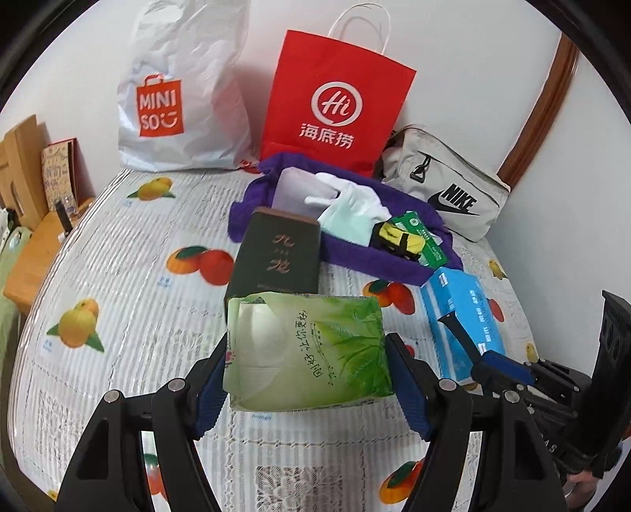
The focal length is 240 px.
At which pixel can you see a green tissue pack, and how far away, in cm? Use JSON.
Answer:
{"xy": [312, 351], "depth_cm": 9.8}

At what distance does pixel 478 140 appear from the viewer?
49.3 cm

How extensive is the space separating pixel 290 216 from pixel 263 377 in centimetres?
20.2

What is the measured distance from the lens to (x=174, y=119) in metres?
0.256

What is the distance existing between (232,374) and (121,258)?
25.6 cm

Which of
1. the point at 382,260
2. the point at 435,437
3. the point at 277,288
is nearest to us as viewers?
the point at 435,437

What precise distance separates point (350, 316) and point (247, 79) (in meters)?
0.513

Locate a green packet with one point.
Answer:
[428, 240]

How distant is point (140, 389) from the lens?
161 mm

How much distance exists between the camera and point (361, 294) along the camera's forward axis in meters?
0.305

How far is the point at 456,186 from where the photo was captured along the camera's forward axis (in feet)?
1.414

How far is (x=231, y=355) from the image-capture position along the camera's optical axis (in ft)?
0.300

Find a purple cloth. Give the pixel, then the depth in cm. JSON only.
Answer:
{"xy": [355, 252], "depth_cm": 30.6}

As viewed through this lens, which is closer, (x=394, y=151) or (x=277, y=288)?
(x=277, y=288)

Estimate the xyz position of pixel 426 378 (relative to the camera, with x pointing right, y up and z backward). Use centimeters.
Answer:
(4.3, -3.9, -7.6)

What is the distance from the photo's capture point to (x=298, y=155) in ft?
1.341

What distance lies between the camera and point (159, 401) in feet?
0.198

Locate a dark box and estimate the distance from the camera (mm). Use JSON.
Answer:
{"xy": [276, 256], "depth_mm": 220}

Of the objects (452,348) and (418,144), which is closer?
(452,348)

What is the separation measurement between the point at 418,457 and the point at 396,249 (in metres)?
0.280

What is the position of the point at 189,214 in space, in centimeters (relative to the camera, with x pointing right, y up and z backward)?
(-17.3, 8.4, -30.5)

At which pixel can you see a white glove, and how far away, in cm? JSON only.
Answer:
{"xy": [351, 201], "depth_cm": 33.9}
